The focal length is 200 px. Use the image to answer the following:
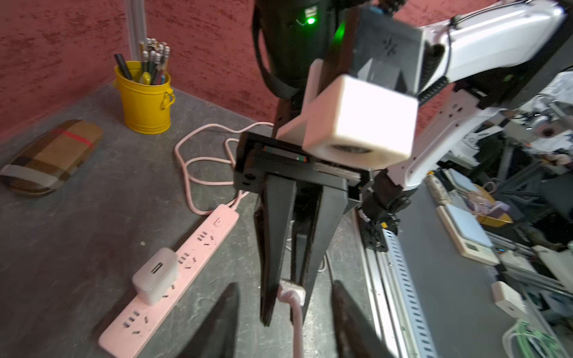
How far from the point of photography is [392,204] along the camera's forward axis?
473mm

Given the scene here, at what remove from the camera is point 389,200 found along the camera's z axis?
1.528 feet

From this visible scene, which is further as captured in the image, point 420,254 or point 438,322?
point 420,254

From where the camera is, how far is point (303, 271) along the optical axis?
0.125 metres

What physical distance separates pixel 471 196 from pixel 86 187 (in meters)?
1.441

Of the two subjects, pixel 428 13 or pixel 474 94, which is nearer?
pixel 474 94

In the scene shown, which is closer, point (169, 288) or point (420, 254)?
point (169, 288)

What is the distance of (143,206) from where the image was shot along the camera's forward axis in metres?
0.362

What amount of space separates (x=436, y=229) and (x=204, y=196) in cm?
70.4

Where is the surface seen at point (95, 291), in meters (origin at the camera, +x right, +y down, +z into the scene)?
(-0.253, 0.144, 0.269)

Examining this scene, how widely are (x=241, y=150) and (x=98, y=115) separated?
518 mm

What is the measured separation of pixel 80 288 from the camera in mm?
265

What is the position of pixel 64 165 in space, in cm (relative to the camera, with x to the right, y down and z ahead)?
(-36.1, -1.8, 32.9)

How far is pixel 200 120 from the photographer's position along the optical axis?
1.877ft

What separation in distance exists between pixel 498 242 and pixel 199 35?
117.2 centimetres

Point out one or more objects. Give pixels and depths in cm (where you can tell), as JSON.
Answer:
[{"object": "plaid pouch", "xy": [49, 158], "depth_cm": 32.0}, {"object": "white adapter", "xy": [156, 278], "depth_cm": 23.0}, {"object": "pink power strip", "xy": [174, 278]}]

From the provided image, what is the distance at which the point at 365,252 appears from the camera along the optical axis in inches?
19.02

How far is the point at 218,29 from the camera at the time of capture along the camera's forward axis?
0.586m
